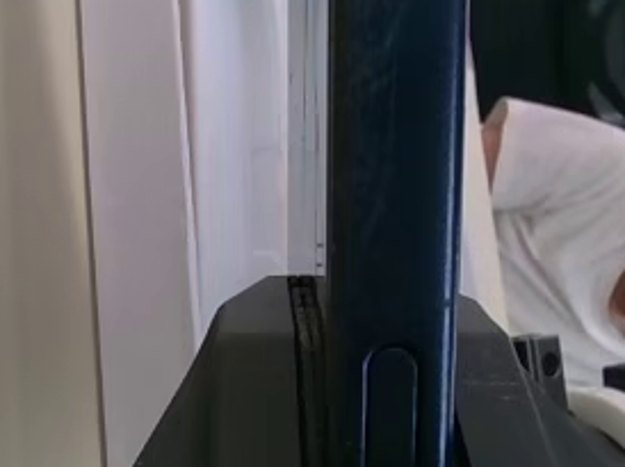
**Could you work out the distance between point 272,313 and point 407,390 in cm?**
2.2 cm

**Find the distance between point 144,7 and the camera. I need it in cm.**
19.3 cm

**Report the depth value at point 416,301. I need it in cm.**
6.3 cm

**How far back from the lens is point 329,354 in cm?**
6.3 cm

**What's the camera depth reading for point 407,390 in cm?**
6.3 cm

